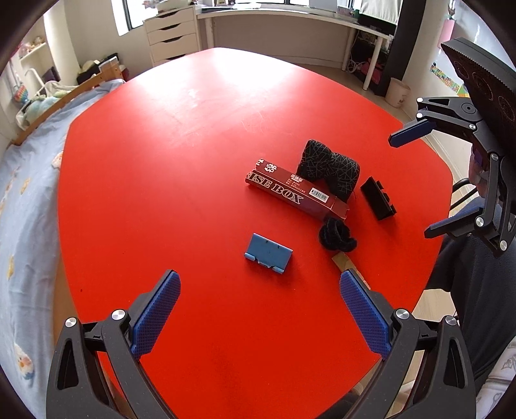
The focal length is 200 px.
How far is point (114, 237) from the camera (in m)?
0.16
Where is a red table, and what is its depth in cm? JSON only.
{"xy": [193, 160], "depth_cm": 20.1}
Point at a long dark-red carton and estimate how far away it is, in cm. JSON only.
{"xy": [296, 193], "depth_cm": 16.5}
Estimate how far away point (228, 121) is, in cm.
23.5
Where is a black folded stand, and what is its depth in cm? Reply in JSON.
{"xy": [377, 198], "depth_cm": 16.6}
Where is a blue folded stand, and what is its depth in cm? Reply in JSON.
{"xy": [268, 254], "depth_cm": 14.4}
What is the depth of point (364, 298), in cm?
8.0
